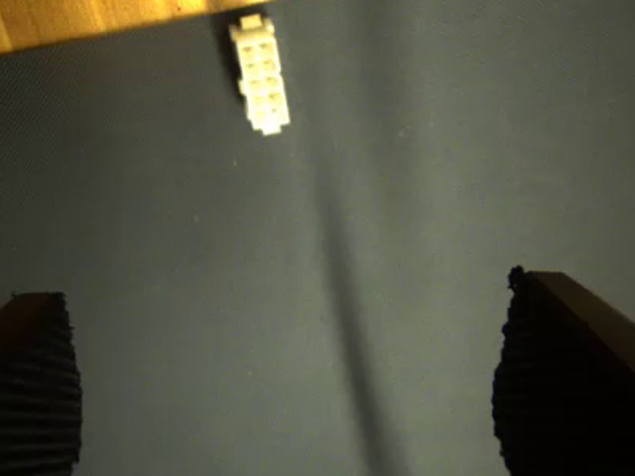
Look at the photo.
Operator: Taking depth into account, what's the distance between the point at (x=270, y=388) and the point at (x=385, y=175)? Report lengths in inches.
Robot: 3.2 inches
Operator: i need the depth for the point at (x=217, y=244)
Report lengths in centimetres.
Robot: 29.6 centimetres
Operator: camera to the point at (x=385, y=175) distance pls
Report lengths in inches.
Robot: 11.5 inches
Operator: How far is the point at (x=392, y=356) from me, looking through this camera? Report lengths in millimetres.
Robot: 321 millimetres
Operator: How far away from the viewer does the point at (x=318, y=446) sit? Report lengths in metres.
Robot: 0.330 metres
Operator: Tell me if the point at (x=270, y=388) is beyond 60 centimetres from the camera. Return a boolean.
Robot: False
